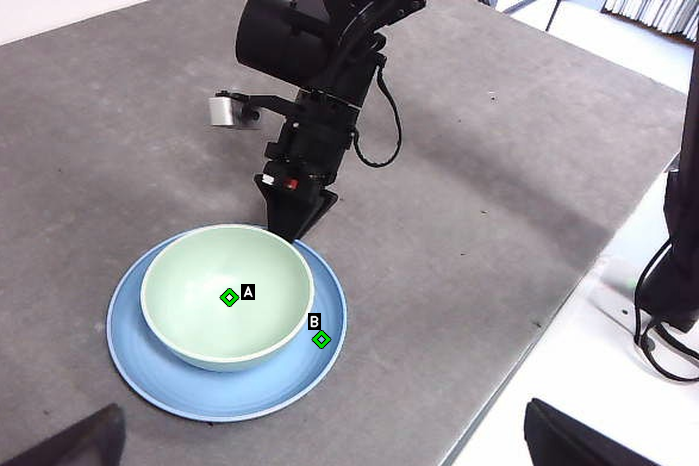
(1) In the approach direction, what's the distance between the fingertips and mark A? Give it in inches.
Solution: approximately 14.2 inches
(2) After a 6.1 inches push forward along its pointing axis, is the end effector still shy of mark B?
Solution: yes
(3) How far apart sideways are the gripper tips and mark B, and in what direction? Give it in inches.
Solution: left by 0.2 inches
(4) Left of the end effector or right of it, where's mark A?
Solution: left
